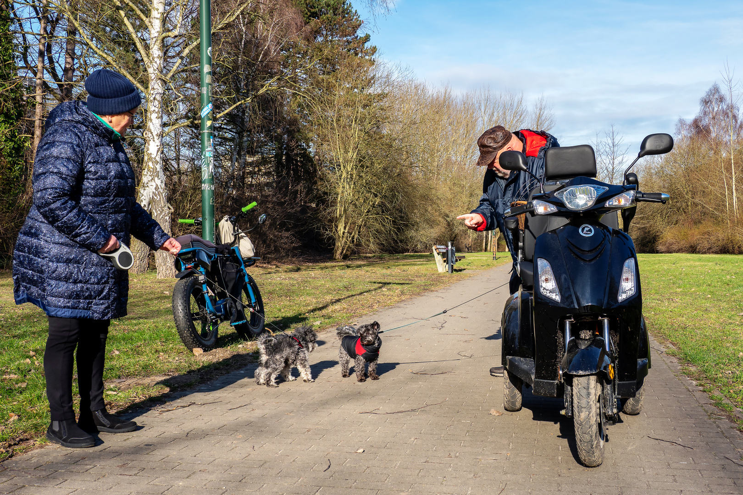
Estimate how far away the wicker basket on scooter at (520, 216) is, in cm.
457.0
